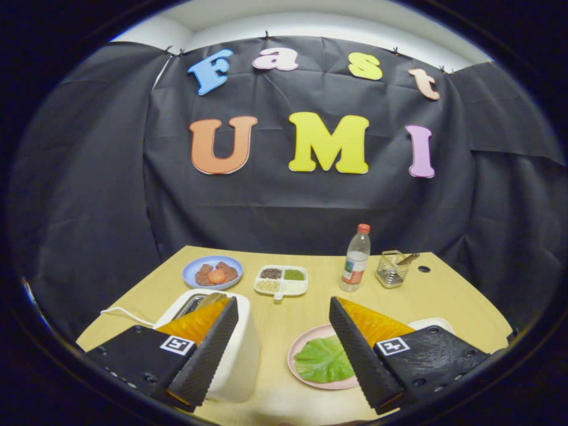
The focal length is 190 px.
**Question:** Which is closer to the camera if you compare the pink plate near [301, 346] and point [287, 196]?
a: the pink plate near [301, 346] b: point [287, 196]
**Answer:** a

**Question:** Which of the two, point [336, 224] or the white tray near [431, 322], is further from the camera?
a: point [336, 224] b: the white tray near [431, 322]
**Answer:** a

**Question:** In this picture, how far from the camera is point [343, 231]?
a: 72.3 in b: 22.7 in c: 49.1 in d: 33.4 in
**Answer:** d

